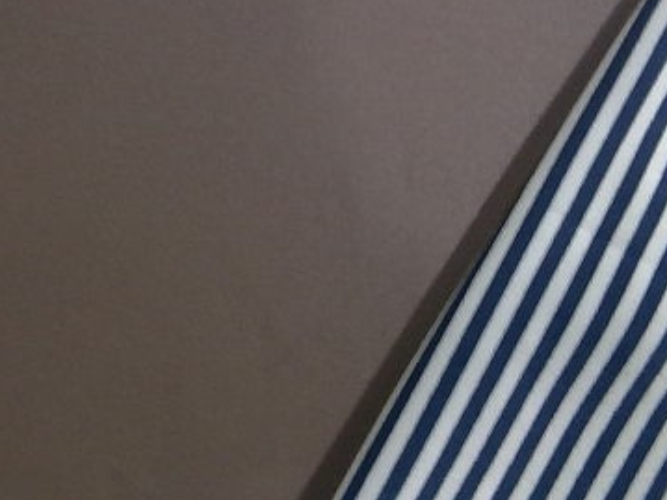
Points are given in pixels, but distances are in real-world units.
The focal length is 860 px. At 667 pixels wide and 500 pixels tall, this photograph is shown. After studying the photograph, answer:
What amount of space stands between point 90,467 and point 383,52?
97mm

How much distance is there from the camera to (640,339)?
163 millimetres

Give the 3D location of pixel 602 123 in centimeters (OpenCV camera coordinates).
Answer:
(5.2, -2.4, 16.6)

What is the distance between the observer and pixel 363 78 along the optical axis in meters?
0.167

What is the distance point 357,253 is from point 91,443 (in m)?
0.061

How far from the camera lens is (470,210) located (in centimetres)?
16.8

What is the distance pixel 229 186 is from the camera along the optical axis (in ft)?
0.543

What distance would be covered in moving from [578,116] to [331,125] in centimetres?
4.8

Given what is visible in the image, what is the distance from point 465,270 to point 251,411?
0.049 metres

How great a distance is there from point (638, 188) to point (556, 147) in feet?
0.056

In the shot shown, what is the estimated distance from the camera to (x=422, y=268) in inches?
6.59

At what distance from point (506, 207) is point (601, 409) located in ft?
0.136

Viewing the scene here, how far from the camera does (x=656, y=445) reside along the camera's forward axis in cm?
16.4

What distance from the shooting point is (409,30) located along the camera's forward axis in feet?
0.549

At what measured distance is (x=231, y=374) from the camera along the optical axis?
0.543 ft

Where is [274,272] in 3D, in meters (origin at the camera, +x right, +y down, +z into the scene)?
(-0.011, 0.004, 0.166)

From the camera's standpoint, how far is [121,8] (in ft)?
0.540

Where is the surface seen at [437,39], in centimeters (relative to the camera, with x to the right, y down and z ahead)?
(2.0, -4.1, 16.8)
